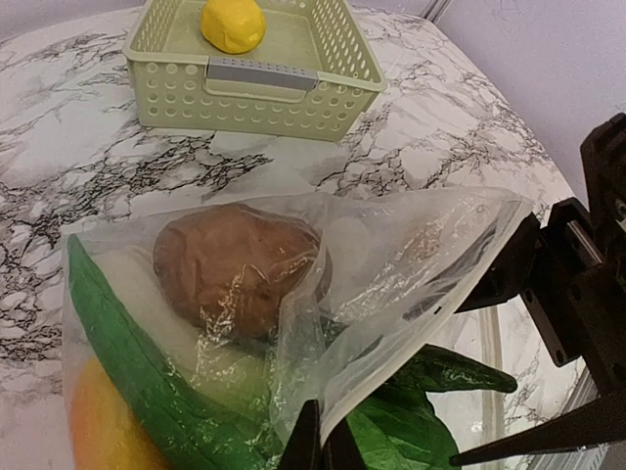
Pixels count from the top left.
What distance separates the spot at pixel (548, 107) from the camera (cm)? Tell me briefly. 52.3 cm from the camera.
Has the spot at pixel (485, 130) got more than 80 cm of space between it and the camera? nope
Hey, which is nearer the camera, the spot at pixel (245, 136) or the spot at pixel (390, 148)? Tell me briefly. Going with the spot at pixel (245, 136).
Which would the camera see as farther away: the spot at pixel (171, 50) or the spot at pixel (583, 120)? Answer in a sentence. It's the spot at pixel (583, 120).
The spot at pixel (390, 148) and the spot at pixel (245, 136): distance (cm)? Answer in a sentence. My estimate is 15.6 cm.
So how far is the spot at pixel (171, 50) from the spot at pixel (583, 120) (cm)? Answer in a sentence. It's about 69.7 cm.
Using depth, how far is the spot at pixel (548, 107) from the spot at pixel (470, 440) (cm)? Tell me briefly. approx 63.0 cm
